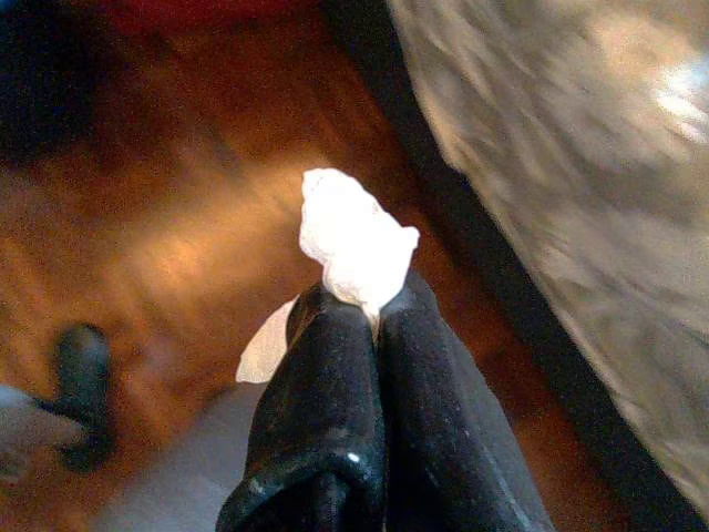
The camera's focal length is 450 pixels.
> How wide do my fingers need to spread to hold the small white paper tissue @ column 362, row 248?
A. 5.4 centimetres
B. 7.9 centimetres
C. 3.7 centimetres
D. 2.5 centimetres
D.
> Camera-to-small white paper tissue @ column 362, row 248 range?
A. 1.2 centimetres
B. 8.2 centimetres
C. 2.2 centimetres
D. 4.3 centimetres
B.
